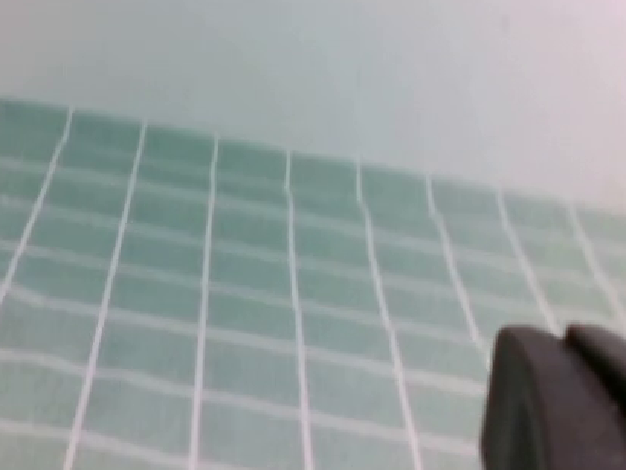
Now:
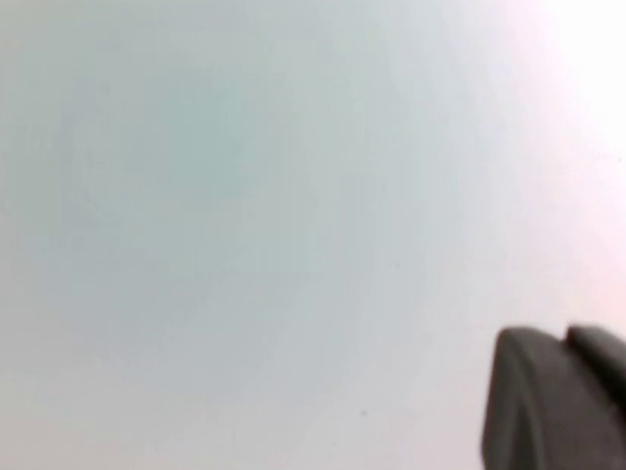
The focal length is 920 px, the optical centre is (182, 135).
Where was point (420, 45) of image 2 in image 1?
out of view
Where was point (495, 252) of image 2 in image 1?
out of view
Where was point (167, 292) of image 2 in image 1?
out of view
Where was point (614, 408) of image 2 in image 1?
on the gripper
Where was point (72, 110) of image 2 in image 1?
out of view
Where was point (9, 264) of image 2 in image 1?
out of view
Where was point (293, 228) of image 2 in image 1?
out of view
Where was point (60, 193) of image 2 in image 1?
out of view
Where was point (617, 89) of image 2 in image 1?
out of view
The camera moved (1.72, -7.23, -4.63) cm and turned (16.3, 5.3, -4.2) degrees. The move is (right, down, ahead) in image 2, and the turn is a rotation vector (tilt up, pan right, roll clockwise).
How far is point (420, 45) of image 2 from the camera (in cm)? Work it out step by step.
Same point in image 1: out of view, so can't triangulate
Depth ≈ 53.2 cm
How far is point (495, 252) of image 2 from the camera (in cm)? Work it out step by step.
Same point in image 1: out of view, so can't triangulate
Depth ≈ 56.5 cm
